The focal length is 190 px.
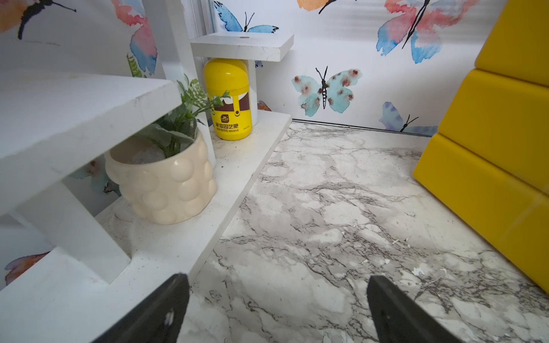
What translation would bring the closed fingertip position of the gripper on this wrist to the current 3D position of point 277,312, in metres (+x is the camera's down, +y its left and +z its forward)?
(0.068, 0.000, 0.082)

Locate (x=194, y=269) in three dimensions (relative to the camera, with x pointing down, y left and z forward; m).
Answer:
(0.090, 0.085, 0.196)

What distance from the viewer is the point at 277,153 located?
1.187 feet

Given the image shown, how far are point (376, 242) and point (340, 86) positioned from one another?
0.343m

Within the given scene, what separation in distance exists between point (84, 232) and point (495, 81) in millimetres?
407

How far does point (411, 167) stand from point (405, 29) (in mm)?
243

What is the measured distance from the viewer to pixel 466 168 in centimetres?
23.2

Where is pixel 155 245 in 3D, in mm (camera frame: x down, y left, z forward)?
(72, 133, 209)

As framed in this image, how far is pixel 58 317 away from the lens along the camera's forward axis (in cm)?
16.2

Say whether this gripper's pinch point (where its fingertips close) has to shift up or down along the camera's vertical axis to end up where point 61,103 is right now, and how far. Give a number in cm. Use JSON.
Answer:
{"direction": "up", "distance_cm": 9.1}

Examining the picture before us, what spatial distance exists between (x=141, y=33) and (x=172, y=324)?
0.395m

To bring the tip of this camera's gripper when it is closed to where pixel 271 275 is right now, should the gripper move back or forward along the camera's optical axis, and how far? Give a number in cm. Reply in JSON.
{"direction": "forward", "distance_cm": 10.5}

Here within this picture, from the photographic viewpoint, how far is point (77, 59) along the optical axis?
0.254m

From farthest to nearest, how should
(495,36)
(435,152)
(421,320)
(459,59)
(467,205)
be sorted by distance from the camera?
(459,59)
(435,152)
(467,205)
(495,36)
(421,320)

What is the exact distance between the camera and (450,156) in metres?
0.249

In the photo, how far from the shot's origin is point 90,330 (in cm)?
15.5

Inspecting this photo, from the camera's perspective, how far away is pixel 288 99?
488mm

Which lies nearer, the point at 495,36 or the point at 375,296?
the point at 375,296

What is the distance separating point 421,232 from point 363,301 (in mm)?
120

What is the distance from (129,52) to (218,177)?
233mm

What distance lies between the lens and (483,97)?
209mm

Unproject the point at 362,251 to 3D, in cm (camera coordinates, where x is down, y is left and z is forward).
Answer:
(8.1, -9.8, 21.9)

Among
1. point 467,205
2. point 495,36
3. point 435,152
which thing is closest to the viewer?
point 495,36

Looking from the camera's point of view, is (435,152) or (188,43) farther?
(435,152)

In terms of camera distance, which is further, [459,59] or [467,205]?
[459,59]

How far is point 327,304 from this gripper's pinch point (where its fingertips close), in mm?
117

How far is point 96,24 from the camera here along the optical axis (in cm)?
26.5
